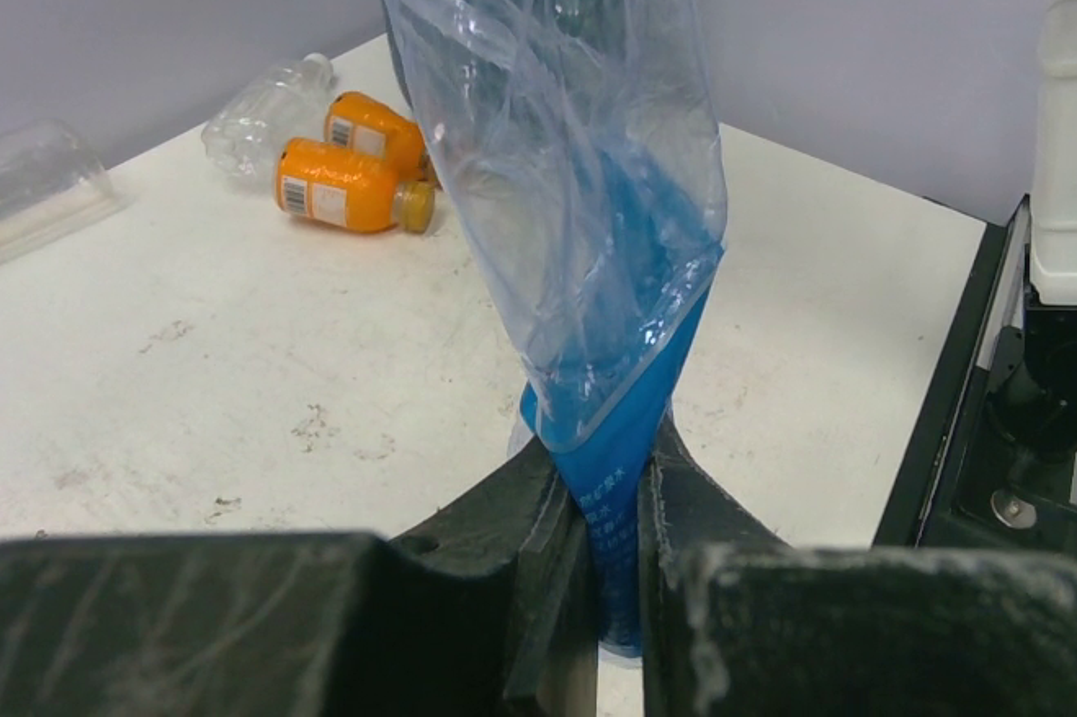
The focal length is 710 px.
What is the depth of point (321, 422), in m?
0.47
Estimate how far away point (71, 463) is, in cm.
42.8
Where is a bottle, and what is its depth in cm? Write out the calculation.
Pixel: (342, 187)
Endpoints: (277, 170), (431, 212)
Apparent size = √((431 − 277)² + (212 − 170)²) = 160 px
Real size ≈ 12.1 cm
Distance from the camera = focal length × real size ÷ apparent size = 710 × 12.1 ÷ 160 = 53.7 cm
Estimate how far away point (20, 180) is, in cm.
53.0
